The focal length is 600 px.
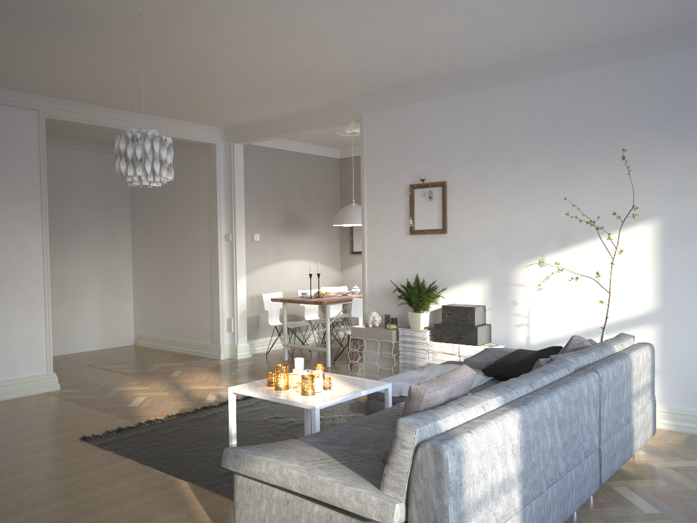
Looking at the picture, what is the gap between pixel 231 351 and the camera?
7.40 meters

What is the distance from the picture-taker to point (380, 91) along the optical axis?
222 inches

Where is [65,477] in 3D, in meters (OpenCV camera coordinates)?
(-1.67, 1.21, 3.56)

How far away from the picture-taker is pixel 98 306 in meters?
8.22

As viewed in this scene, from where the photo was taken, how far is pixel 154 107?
613cm

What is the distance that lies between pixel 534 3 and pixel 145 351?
6.44 meters

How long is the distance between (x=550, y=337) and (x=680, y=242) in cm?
119

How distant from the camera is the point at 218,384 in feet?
19.6

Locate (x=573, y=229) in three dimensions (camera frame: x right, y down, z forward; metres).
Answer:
(1.75, -0.33, 4.70)

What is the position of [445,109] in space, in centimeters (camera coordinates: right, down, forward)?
(87, -144, 539)

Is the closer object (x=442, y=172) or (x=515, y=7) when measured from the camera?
(x=515, y=7)

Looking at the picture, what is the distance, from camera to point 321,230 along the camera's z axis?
872cm

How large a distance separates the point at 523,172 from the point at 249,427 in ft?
9.72

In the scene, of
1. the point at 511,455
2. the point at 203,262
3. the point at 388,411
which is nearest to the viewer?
the point at 511,455

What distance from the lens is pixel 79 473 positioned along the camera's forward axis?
361cm

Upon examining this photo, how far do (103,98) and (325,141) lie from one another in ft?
10.4

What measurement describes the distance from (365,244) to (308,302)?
3.78 feet

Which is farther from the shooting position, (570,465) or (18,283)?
(18,283)

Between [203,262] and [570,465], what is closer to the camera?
[570,465]

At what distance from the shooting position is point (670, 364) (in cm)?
429

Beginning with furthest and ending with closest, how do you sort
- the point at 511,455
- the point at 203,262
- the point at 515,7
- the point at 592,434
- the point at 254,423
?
the point at 203,262
the point at 254,423
the point at 515,7
the point at 592,434
the point at 511,455

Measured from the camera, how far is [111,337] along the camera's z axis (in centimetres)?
838

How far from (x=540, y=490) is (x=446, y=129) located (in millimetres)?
3642
